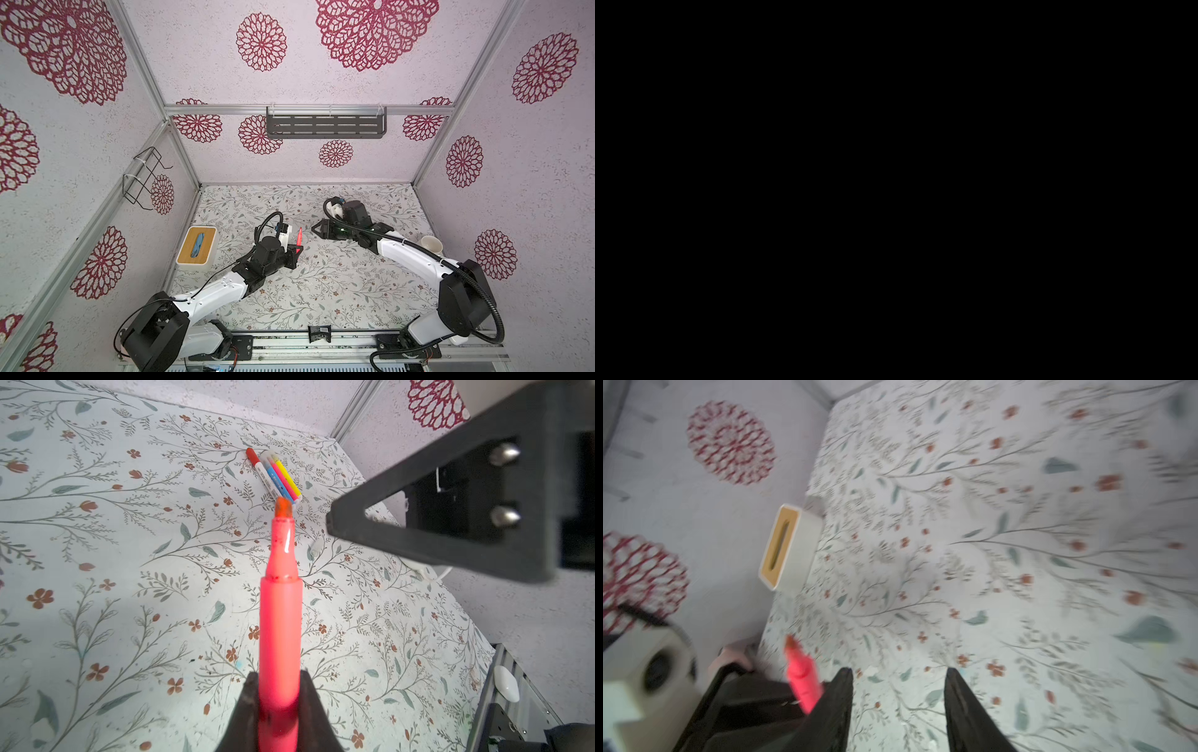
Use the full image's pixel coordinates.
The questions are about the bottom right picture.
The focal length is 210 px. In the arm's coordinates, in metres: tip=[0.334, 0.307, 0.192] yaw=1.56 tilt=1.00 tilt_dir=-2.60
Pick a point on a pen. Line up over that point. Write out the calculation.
Pen: at (802, 679)
Where the gripper would land: (999, 654)
Error right in the image ~ -0.061 m
Error up in the image ~ -0.005 m
Image right, in the arm's axes = (cos(yaw), sin(yaw)) = (cos(1.56), sin(1.56)) = (0.011, 1.000)
Image up, in the arm's axes = (-sin(yaw), cos(yaw)) = (-1.000, 0.011)
Move = error right * image right + error up * image up = -0.061 * (0.011, 1.000) + (-0.005) * (-1.000, 0.011) = (0.004, -0.061) m
Target = tip + move = (0.334, 0.307) + (0.004, -0.061) = (0.338, 0.246) m
Distance to move = sqrt(0.004**2 + (-0.061)**2) = 0.061 m
Already lined up (within 0.02 m)? 0.061 >= 0.02, so no
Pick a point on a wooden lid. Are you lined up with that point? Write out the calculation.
Wooden lid: at (787, 547)
Where the gripper would land: (999, 654)
Error right in the image ~ -0.388 m
Error up in the image ~ 0.190 m
Image right, in the arm's axes = (cos(yaw), sin(yaw)) = (cos(1.56), sin(1.56)) = (0.011, 1.000)
Image up, in the arm's axes = (-sin(yaw), cos(yaw)) = (-1.000, 0.011)
Move = error right * image right + error up * image up = -0.388 * (0.011, 1.000) + 0.190 * (-1.000, 0.011) = (-0.194, -0.386) m
Target = tip + move = (0.334, 0.307) + (-0.194, -0.386) = (0.140, -0.079) m
Distance to move = sqrt((-0.194)**2 + (-0.386)**2) = 0.432 m
Lined up (within 0.02 m)? 0.432 >= 0.02, so no
